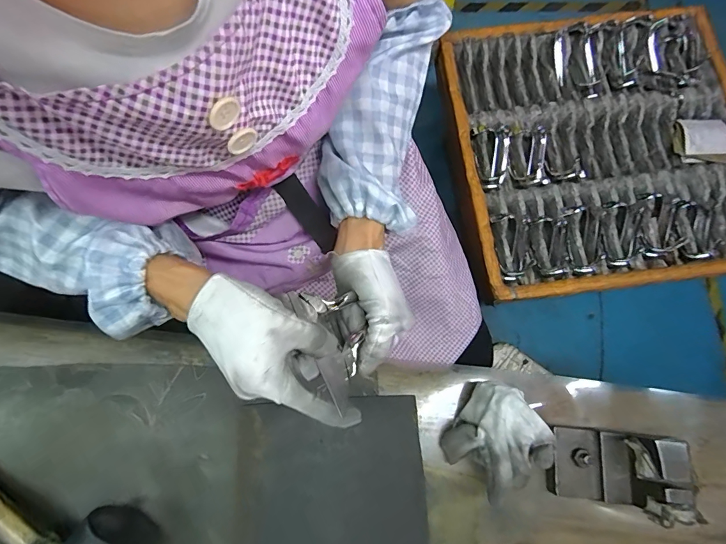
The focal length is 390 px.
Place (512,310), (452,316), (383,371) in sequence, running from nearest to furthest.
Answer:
(383,371) → (452,316) → (512,310)

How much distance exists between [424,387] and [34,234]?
36.6 centimetres

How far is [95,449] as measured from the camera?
1.285 feet

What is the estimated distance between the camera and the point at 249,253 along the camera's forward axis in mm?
396

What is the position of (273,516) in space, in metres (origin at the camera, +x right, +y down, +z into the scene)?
(-0.082, 0.225, 0.362)

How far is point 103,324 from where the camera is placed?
0.938ft

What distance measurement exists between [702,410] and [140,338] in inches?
23.10

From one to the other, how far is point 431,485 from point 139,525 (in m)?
0.27

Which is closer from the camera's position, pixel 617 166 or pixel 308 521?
pixel 308 521

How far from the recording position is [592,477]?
368 mm

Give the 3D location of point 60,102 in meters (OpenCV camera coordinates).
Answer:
(-0.140, -0.078, 0.182)

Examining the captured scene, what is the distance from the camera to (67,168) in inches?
8.74

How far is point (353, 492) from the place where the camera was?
37.2 centimetres

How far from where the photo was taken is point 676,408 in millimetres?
401

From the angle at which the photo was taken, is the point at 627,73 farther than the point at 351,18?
Yes

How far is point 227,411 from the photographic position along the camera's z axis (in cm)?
40.7

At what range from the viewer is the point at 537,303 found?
127.5 cm

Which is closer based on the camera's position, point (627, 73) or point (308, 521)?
point (308, 521)

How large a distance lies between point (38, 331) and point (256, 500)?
0.29 m

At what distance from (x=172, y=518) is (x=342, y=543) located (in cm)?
16.4

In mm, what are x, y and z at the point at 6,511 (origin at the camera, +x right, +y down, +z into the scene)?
(-321, 216, 355)

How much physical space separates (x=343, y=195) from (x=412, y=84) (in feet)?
0.41

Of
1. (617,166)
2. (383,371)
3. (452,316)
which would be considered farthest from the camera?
(617,166)
